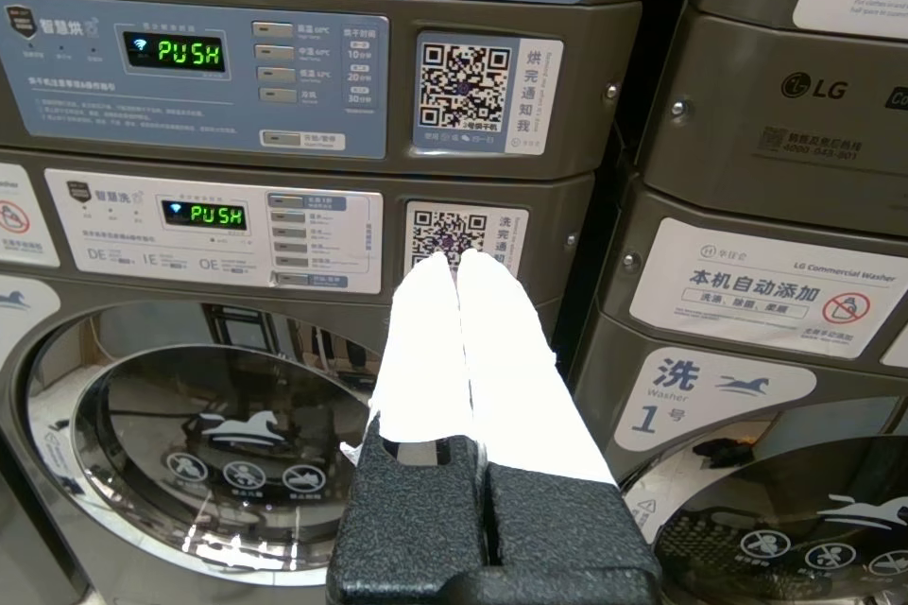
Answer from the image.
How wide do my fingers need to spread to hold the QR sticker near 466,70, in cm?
6.2 cm
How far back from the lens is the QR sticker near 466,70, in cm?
43.2 cm
